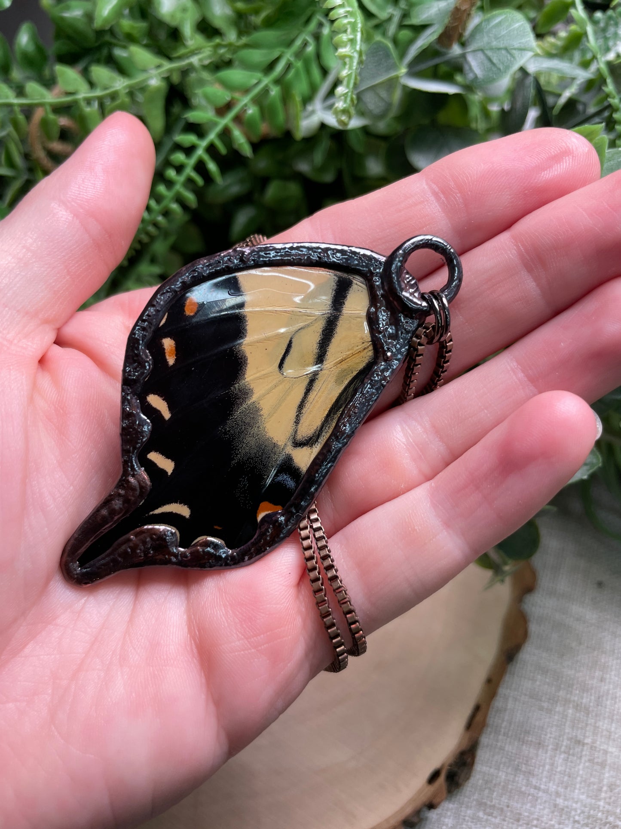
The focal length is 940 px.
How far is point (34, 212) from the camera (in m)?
0.174
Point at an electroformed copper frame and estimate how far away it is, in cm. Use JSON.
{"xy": [136, 428], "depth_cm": 16.8}
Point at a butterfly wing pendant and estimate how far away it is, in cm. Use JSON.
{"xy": [247, 399], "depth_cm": 17.1}
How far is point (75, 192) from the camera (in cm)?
17.4
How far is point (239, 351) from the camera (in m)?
0.171
